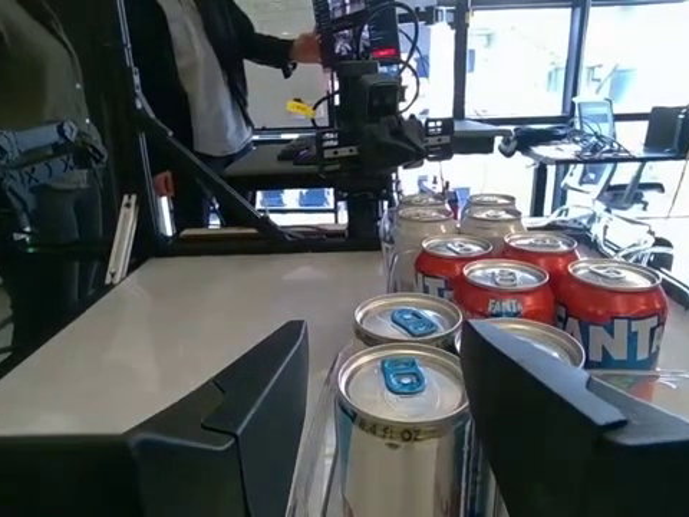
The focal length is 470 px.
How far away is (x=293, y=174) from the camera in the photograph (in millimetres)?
1261

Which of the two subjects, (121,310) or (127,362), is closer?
(127,362)

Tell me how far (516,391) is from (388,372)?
0.340 ft

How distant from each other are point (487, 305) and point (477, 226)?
169mm

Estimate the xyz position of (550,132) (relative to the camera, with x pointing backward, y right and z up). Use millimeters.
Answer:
(-2830, 1252, 763)

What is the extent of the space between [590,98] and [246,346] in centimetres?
367.6

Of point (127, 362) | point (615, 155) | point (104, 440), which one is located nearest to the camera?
point (104, 440)

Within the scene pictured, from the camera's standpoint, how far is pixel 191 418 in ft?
0.204

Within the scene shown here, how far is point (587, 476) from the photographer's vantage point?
2.38 inches

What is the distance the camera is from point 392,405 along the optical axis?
6.46 inches

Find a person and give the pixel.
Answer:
(203,86)

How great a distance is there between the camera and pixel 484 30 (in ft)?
11.064

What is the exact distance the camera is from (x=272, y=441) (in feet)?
0.237

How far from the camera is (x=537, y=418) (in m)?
0.072

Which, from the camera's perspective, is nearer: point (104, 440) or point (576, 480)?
point (104, 440)

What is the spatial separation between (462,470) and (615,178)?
3776 millimetres

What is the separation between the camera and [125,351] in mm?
484

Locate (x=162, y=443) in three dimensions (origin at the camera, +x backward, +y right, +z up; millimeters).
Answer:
(-40, -16, -16)
